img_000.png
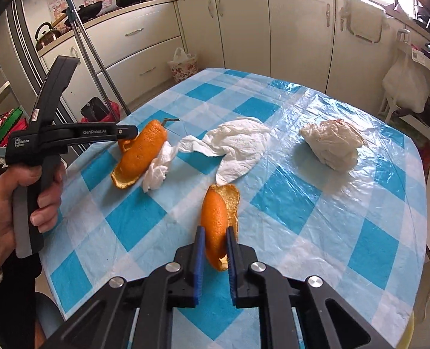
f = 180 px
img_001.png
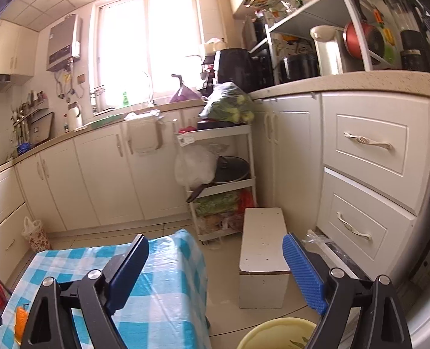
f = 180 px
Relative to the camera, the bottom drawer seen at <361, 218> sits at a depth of 0.34 m.
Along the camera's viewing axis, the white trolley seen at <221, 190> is 0.92 m out.
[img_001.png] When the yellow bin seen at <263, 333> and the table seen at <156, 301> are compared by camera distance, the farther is the yellow bin.
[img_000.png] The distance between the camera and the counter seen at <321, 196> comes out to 0.16 m.
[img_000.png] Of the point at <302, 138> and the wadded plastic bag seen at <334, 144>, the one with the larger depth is the point at <302, 138>.
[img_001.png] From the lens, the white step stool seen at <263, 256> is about 0.53 m away.
